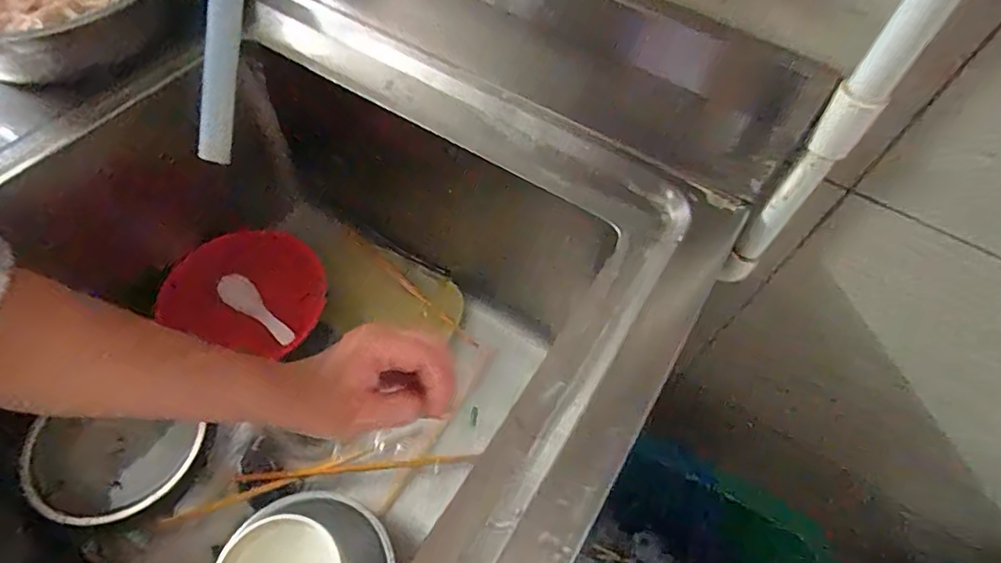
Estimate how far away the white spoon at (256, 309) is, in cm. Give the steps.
Opposite edges: (218, 280), (295, 337)
Actual size parallel to the image plane ≈ 11.7 cm
Size in the image = √((295 − 218)² + (337 − 280)²) = 96 px
Focal length ≈ 540 px
Distance from the camera = focal length × actual size ÷ size in the image = 540 × 11.7 ÷ 96 = 65.8 cm
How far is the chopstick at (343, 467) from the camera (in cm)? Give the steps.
Opposite edges: (237, 478), (478, 455)
Actual size parallel to the image plane ≈ 25.9 cm
Size in the image = √((478 − 237)² + (478 − 455)²) = 242 px
Distance from the camera = focal length × actual size ÷ size in the image = 540 × 25.9 ÷ 242 = 57.8 cm
